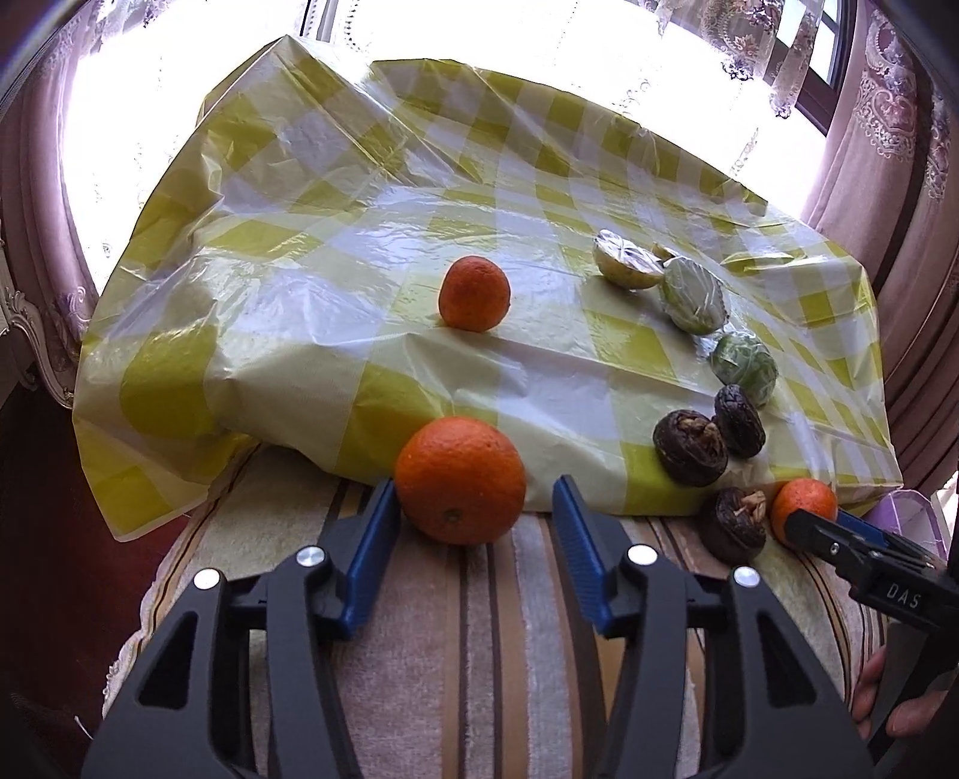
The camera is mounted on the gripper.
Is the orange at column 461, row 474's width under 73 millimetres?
Yes
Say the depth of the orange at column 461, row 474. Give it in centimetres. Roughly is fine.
10 centimetres
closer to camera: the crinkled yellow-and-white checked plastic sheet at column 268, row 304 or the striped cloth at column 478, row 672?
The striped cloth
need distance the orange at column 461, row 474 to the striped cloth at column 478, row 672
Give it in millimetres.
58 millimetres
